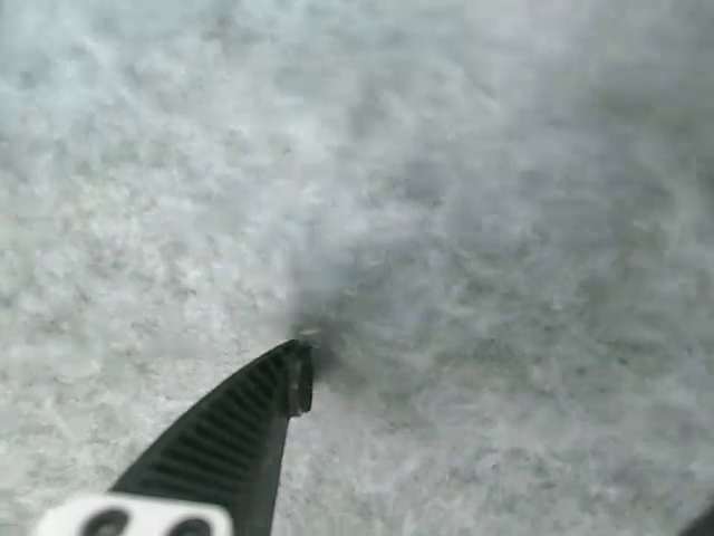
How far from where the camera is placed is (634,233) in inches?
4.11

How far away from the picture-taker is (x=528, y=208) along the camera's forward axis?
0.101 m

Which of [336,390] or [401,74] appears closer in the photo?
[401,74]

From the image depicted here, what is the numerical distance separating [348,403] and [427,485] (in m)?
0.033

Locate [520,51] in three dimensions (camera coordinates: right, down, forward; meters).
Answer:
(0.028, -0.039, 0.091)

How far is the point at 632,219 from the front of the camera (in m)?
0.103

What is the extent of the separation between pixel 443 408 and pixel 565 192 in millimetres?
58

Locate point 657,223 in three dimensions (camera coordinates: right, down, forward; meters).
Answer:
(0.060, -0.009, 0.104)

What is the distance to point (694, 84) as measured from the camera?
0.091 m

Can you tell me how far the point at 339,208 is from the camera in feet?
0.342

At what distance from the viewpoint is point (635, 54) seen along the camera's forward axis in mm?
89

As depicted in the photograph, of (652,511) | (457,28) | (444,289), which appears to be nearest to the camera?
(457,28)

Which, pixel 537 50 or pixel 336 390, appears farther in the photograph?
pixel 336 390

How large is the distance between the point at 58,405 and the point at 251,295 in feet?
0.194

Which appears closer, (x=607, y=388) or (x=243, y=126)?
(x=243, y=126)

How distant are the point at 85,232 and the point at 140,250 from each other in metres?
0.012

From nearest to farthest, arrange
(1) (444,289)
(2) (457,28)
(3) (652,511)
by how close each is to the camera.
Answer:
1. (2) (457,28)
2. (1) (444,289)
3. (3) (652,511)

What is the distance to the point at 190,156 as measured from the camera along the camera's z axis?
10.1 cm

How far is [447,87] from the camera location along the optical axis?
0.310ft

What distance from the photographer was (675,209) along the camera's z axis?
100mm

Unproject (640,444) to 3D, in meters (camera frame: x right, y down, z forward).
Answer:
(0.069, 0.044, 0.126)

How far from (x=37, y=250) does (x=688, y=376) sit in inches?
5.89
